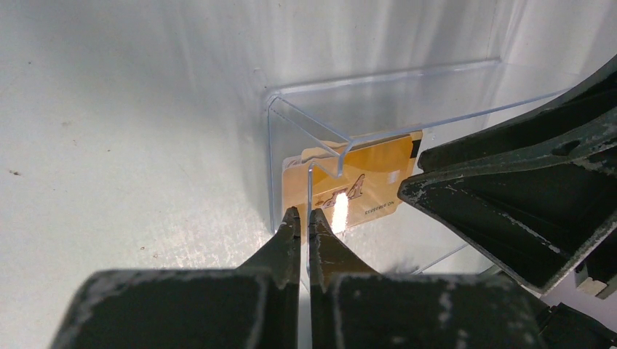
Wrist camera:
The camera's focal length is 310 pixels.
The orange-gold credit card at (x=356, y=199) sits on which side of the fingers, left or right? right
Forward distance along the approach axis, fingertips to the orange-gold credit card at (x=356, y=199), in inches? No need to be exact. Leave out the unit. 1
